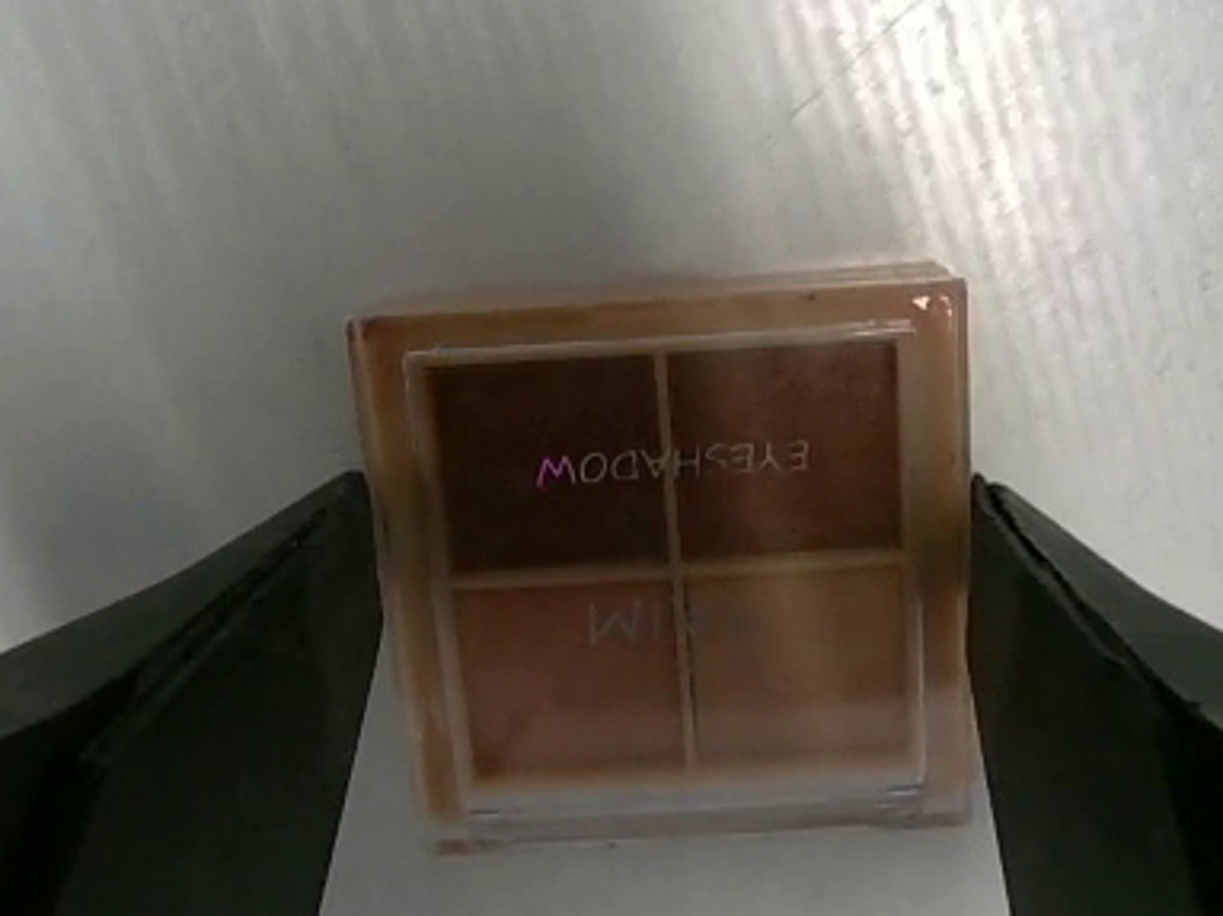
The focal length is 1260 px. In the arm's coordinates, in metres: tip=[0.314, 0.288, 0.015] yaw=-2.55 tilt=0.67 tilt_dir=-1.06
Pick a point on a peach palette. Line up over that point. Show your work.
Peach palette: pixel (675, 512)
Going straight down, the gripper lands at: (676, 512)
Gap right in the picture ≈ -0.001 m
Gap up in the picture ≈ 0.003 m
Picture right, in the arm's axes = (cos(yaw), sin(yaw)) = (cos(-2.55), sin(-2.55)) = (-0.830, -0.558)
Picture up, in the arm's axes = (-sin(yaw), cos(yaw)) = (0.558, -0.830)
Move = gap right × picture right + gap up × picture up = -0.001 × (-0.830, -0.558) + 0.003 × (0.558, -0.830) = (0.003, -0.002) m
Goal = tip + move = (0.314, 0.288) + (0.003, -0.002) = (0.317, 0.286) m
Length of the move = √(0.003² + (-0.002)²) = 0.004 m
Lined up before moving (within 0.02 m)? 0.004 < 0.02, so yes
